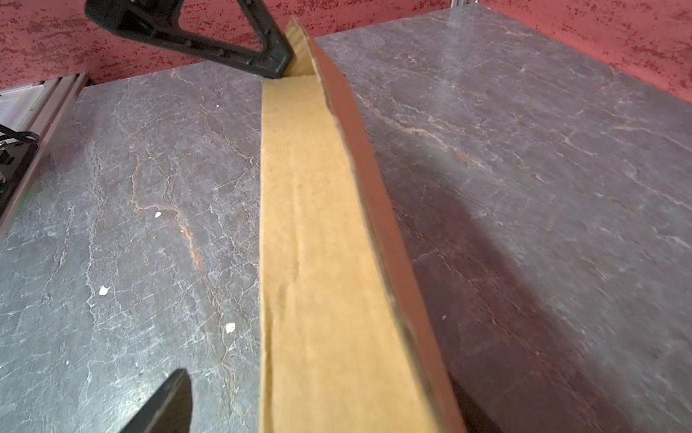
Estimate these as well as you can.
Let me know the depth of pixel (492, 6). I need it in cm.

Estimated at 64.8 cm.

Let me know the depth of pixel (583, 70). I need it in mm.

Close to 450 mm.

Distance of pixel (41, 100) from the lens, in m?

About 0.467 m from the camera.

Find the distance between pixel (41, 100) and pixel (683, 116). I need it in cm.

Roughly 82.7 cm.

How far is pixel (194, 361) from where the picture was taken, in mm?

220 mm or so.

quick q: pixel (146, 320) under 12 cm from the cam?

No.

